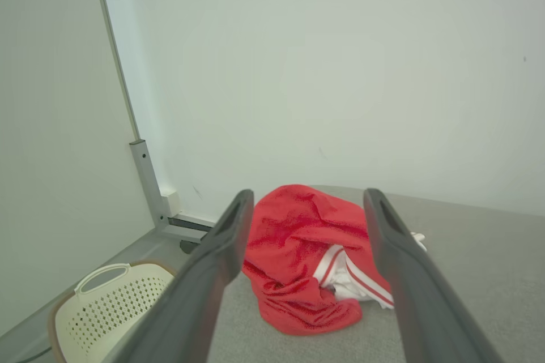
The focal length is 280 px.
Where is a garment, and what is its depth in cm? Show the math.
Pixel: (299, 239)
Endpoints: (283, 186), (334, 331)
Size in the image = √((334 − 283)² + (331 − 186)²) = 154 px
Physical size ≈ 16.1 cm
Depth = focal length × physical size ÷ size in the image = 280 × 16.1 ÷ 154 = 29.3 cm
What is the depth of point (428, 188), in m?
0.648
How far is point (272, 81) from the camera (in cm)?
69.4
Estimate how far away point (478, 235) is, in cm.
38.8
